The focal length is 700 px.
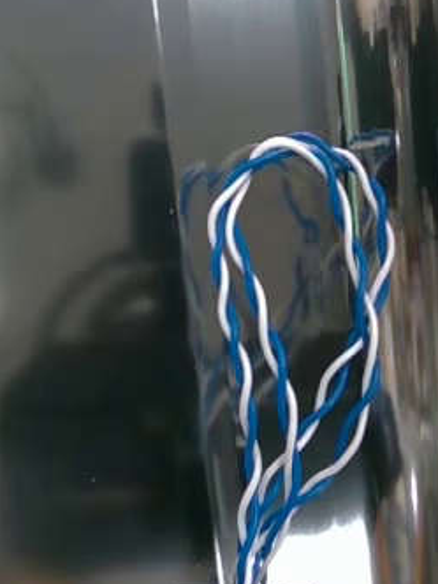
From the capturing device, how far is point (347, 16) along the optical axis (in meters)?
0.11

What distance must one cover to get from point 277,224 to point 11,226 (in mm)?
44

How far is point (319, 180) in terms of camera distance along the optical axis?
11.5 centimetres

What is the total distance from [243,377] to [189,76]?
0.05 metres

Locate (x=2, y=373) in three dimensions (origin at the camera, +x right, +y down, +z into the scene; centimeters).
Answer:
(-3.7, 1.4, 12.0)

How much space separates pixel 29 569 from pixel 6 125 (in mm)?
77

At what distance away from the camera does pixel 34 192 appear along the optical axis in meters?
0.12

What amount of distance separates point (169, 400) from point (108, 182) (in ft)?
0.13

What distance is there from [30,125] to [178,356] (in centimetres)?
4.5

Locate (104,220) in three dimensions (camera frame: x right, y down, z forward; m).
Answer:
(-0.019, -0.012, 0.116)

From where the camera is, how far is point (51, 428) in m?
0.12

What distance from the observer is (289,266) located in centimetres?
11.8

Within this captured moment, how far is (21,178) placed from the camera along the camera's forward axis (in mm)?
115

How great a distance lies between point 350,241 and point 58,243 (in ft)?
0.16

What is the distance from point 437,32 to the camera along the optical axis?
0.325ft

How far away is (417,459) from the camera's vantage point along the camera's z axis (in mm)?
118

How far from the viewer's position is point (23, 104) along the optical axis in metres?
0.11

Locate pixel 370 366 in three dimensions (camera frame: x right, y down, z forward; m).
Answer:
(0.025, 0.012, 0.115)
